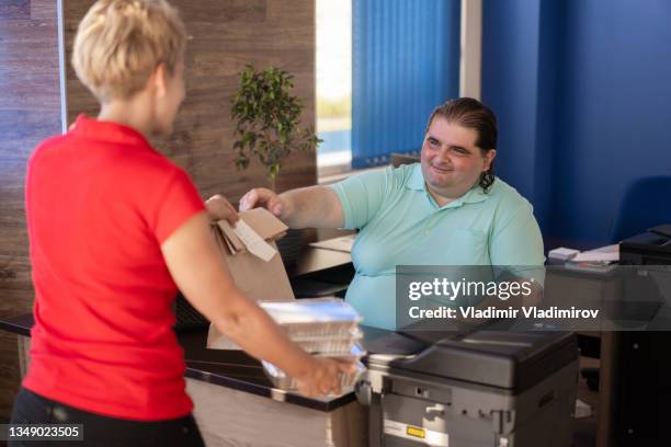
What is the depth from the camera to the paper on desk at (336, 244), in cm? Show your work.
Edge pixels: (310, 245), (356, 236)
Real size across the view ~ 21.8 cm
Size in the image = sqrt((356 - 310)**2 + (245 - 236)**2) = 47 px
Focal length ~ 900 px
Distance from the camera = focal length * real size / size in the image = 900 * 21.8 / 47 = 417.4 cm
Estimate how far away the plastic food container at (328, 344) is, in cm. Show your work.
Edge pixels: (299, 345), (363, 335)
Real size across the view ~ 12.5 cm
Size in the image = sqrt((363 - 299)**2 + (345 - 335)**2) = 65 px
Distance from the camera = focal length * real size / size in the image = 900 * 12.5 / 65 = 173.1 cm
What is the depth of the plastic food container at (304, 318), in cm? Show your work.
Edge pixels: (273, 320), (359, 316)
Real size across the view ~ 16.5 cm
Size in the image = sqrt((359 - 273)**2 + (320 - 316)**2) = 86 px
Distance from the camera = focal length * real size / size in the image = 900 * 16.5 / 86 = 172.7 cm
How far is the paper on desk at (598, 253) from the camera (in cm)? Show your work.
Edge pixels: (571, 260), (619, 252)
Real size across the view ~ 18.7 cm
Size in the image = sqrt((619 - 571)**2 + (260 - 252)**2) = 49 px
Distance from the camera = focal length * real size / size in the image = 900 * 18.7 / 49 = 343.5 cm
